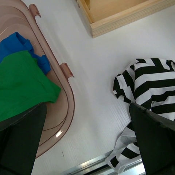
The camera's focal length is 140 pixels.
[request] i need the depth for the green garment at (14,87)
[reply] about 33.7 centimeters
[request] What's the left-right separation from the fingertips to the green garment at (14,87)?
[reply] 18.2 centimeters left
